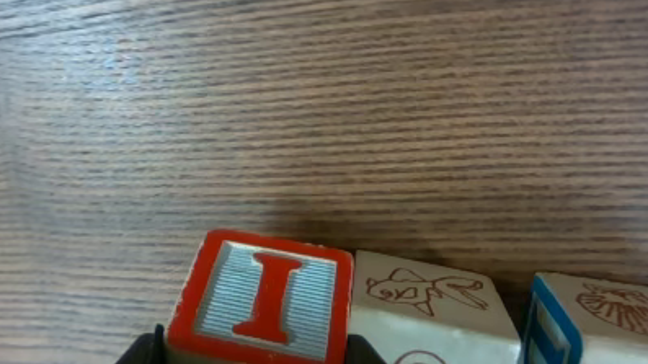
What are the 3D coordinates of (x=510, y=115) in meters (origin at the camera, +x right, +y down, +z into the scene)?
(0.039, -0.014, 0.119)

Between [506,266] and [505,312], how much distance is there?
0.018 meters

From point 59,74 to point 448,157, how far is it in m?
0.096

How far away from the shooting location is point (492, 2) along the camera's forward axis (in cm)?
11.3

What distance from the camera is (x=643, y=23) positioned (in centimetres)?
11.2

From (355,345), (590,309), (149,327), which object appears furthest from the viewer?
(149,327)

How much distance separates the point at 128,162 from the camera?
0.129m

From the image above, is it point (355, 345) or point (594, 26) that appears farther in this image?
point (594, 26)

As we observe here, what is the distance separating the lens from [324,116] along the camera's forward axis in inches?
4.80

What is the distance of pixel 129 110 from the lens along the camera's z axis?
12.5 cm

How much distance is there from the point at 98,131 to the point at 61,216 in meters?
0.027

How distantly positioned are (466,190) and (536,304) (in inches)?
1.10

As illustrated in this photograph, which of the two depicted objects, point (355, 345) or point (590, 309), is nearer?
point (355, 345)

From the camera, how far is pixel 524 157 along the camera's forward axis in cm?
12.1

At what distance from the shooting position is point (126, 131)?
12.7 cm

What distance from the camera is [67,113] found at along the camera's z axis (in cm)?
12.7

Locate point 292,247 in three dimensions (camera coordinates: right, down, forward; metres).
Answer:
(-0.006, 0.013, 0.104)

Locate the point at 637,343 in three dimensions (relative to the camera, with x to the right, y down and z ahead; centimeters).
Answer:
(5.3, 2.8, 9.9)

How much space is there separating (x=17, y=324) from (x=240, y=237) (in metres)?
0.088

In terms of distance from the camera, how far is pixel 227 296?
9.4cm

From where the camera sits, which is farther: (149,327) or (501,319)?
(149,327)

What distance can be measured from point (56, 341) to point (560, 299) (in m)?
0.129

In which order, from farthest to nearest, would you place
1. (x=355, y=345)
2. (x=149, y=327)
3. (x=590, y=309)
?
1. (x=149, y=327)
2. (x=590, y=309)
3. (x=355, y=345)
